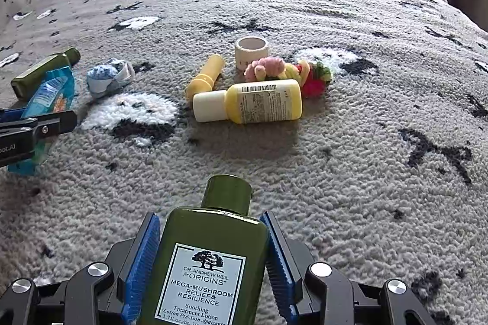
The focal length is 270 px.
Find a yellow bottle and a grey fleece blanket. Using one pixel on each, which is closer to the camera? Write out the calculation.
Yellow bottle: pixel (268, 101), depth ≈ 18.5 cm
Grey fleece blanket: pixel (418, 175), depth ≈ 14.7 cm
Compare the depths: 14.7 < 18.5
Closer: grey fleece blanket
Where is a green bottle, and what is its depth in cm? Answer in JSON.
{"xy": [203, 288], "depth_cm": 8.4}
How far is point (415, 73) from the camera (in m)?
0.229
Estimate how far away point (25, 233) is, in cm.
15.5
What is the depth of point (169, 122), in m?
0.218
